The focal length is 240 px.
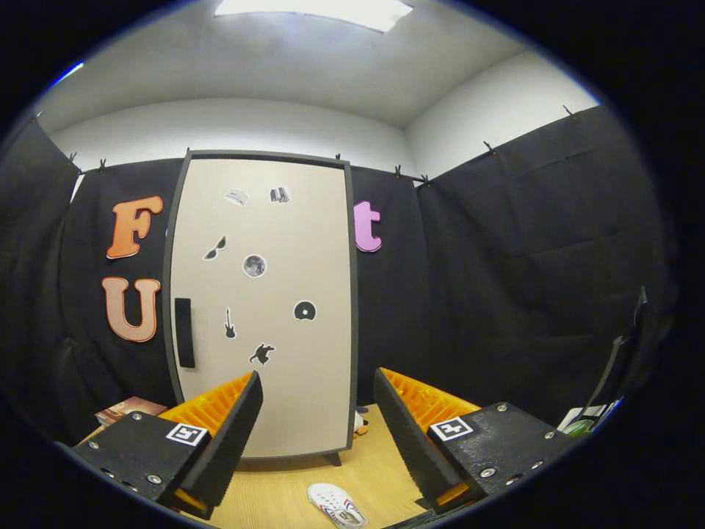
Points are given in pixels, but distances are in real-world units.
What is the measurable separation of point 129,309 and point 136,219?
425mm

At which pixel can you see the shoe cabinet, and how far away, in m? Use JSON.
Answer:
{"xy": [264, 308], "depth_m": 0.390}

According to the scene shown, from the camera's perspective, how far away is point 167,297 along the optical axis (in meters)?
0.311

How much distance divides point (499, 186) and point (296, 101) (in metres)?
1.937

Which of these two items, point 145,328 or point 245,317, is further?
point 145,328

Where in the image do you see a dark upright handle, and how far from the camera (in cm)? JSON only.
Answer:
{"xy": [184, 332], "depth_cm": 29.7}

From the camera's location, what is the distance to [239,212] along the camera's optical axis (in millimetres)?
397

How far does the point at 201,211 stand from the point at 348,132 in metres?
1.944

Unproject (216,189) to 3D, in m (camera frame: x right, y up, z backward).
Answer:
(-0.251, 0.167, -0.382)

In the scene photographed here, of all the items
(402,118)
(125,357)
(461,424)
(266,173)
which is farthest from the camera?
(402,118)

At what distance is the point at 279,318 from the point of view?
0.399 m

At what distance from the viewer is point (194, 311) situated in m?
0.335

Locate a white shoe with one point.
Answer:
(338, 505)

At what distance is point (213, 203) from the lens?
0.377 m

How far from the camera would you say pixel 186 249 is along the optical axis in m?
0.343

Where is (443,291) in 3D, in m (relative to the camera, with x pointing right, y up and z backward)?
(0.478, -0.153, -1.182)

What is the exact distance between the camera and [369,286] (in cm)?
116.6

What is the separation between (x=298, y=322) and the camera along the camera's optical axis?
1.355 feet

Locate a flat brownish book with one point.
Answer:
[128, 405]

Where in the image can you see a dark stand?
(620, 360)

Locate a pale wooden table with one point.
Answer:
(275, 499)

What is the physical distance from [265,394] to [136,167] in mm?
1233

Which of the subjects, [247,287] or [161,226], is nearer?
[247,287]
